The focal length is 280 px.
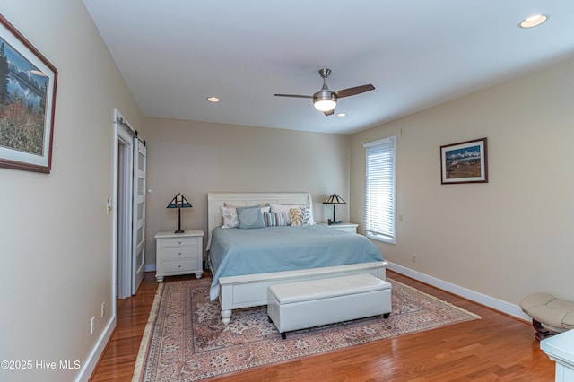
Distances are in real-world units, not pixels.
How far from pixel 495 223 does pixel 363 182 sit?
104 inches

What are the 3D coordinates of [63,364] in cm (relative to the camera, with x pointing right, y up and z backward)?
(-134, -104, -165)

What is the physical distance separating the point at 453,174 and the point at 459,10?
2396mm

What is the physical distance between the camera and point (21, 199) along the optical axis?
1266mm

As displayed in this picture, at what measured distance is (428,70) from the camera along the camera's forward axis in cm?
294

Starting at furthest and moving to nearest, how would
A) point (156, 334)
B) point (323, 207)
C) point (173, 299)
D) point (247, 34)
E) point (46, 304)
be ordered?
1. point (323, 207)
2. point (173, 299)
3. point (156, 334)
4. point (247, 34)
5. point (46, 304)

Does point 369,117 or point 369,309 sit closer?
point 369,309

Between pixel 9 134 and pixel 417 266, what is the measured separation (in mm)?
4835

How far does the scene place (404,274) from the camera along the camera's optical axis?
15.3 feet

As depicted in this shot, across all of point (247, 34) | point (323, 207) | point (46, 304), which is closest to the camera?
point (46, 304)

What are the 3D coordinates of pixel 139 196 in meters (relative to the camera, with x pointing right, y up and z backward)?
(-2.17, -0.09, -4.06)

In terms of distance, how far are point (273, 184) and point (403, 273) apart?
113 inches

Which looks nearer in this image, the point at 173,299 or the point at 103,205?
the point at 103,205

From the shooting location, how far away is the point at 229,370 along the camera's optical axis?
217 centimetres

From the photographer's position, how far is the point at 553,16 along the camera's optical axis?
2035mm

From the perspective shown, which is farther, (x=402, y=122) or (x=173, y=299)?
(x=402, y=122)

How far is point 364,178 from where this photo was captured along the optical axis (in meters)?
5.72

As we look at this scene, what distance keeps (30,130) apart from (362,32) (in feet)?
7.54

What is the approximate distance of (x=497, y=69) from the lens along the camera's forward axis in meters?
2.91

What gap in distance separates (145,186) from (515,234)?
5.31m

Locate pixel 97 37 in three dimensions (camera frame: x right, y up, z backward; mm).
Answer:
(-1542, 1250, -2244)

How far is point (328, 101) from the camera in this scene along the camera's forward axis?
2.81 m

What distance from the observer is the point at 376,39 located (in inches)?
93.3
